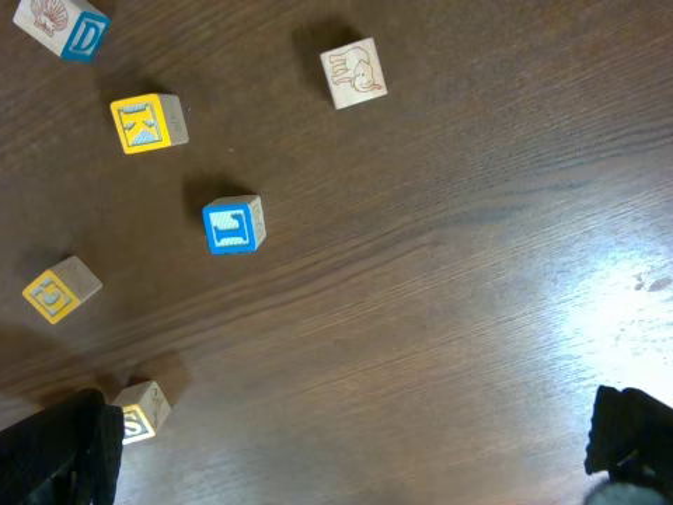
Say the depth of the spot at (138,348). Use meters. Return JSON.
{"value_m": 0.347}
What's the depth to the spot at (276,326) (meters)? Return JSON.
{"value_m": 0.335}
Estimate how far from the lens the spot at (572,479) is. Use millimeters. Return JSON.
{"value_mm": 366}
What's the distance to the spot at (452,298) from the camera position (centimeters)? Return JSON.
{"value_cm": 32.1}
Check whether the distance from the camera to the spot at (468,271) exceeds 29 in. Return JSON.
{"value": false}
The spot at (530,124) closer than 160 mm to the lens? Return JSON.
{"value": false}
